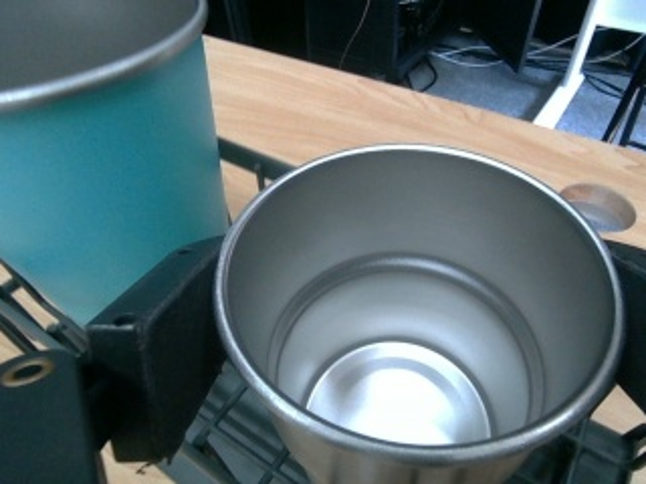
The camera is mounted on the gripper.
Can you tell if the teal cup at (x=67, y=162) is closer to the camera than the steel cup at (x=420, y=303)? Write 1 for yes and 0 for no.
1
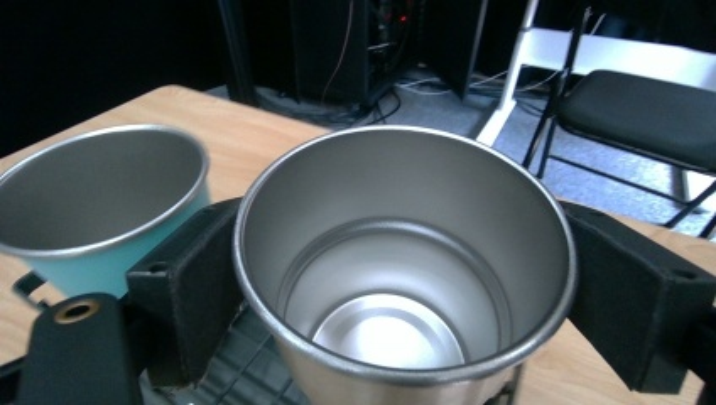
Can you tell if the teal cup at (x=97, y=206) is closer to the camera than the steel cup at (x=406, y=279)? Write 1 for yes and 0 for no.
0
